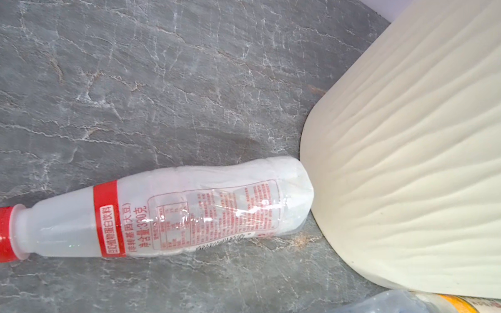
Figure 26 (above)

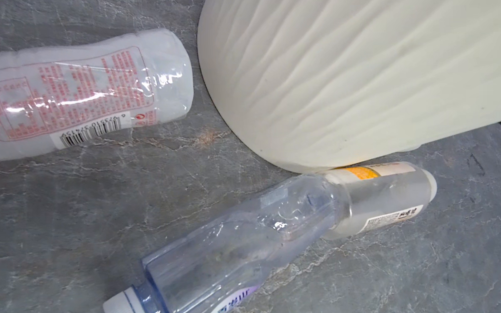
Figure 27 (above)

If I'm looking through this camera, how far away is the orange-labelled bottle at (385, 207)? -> 254 millimeters
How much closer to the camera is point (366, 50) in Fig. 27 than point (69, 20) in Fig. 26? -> 93 millimeters
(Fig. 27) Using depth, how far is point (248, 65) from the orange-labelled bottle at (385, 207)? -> 165 millimeters
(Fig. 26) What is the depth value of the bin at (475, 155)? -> 149 millimeters
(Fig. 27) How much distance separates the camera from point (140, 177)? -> 211 millimeters
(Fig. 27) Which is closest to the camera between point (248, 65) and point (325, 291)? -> Point (248, 65)
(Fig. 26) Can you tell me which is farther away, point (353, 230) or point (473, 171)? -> Point (353, 230)
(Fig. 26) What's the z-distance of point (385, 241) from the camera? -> 215 millimeters
